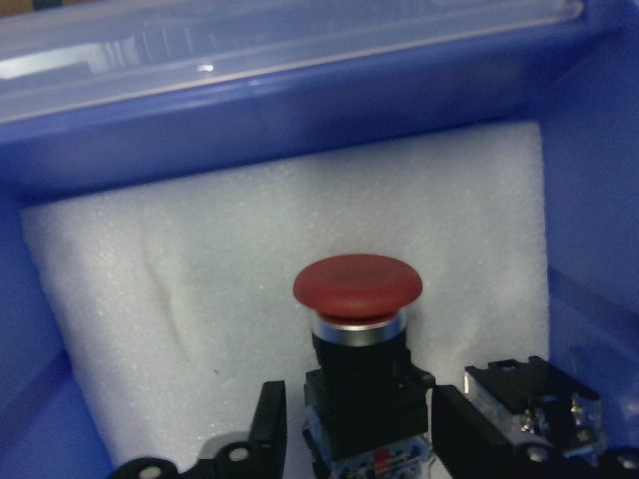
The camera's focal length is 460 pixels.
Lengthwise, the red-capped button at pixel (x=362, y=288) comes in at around 3.9 centimeters.
